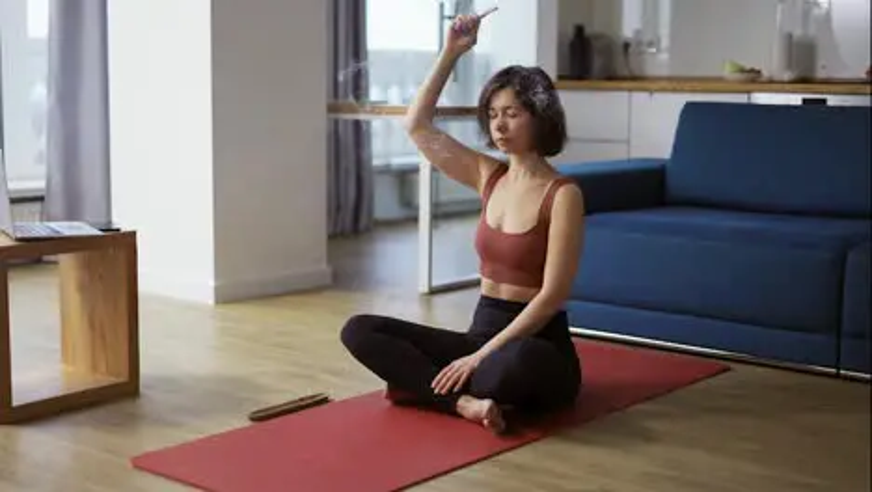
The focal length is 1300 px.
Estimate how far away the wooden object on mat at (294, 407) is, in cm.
295.6
